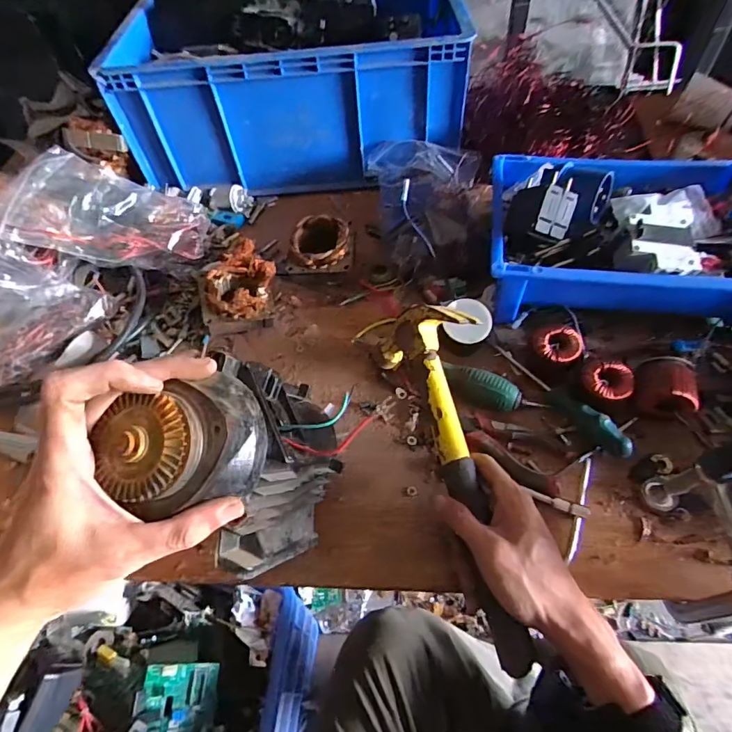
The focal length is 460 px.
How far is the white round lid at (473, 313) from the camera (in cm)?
48.2
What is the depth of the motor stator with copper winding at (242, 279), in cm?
54.5
